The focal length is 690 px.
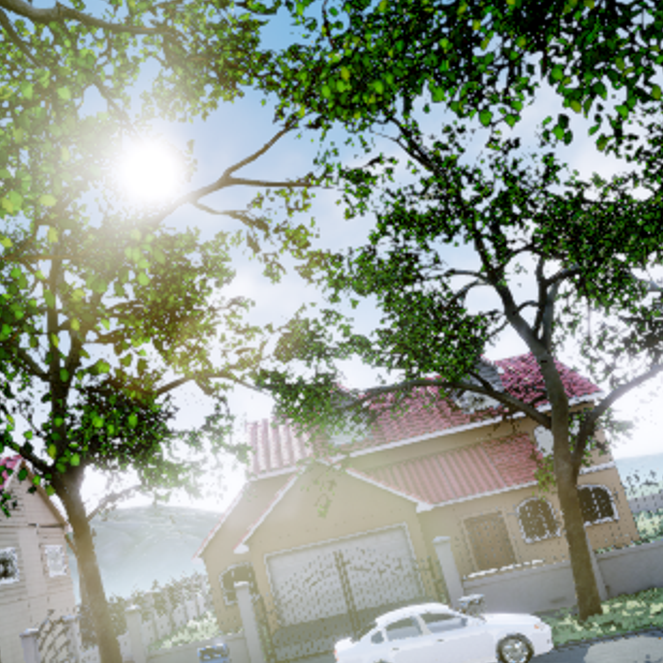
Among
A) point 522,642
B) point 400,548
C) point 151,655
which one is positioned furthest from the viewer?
point 400,548

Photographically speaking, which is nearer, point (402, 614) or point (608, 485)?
point (402, 614)

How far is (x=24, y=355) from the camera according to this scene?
59.9 feet

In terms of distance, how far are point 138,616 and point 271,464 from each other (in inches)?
462

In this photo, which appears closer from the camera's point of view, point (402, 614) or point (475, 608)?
point (402, 614)

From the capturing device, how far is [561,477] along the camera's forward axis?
17.7 metres

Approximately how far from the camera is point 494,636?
14.2m

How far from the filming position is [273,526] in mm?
23977

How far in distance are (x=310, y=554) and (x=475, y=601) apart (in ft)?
26.2

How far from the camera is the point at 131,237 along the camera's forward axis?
5.73 m

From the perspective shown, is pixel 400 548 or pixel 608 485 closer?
pixel 400 548

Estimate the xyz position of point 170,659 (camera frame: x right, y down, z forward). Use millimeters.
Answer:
(-4697, 9638, 18779)

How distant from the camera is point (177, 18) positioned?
1292cm

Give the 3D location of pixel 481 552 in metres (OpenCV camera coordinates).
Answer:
(5.82, 8.84, 27.53)

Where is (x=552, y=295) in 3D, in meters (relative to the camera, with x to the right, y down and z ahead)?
(5.99, -0.89, 20.43)

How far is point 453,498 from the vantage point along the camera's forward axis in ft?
91.5

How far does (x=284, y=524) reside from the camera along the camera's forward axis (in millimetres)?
23996

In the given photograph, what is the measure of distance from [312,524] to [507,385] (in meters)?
13.3

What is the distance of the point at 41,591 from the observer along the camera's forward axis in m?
27.6

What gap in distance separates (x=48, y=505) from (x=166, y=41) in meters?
24.6

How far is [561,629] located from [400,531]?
27.5ft

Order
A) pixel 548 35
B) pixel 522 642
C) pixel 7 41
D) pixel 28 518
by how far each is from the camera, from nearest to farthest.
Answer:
pixel 548 35 → pixel 7 41 → pixel 522 642 → pixel 28 518

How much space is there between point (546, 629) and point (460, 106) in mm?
11680
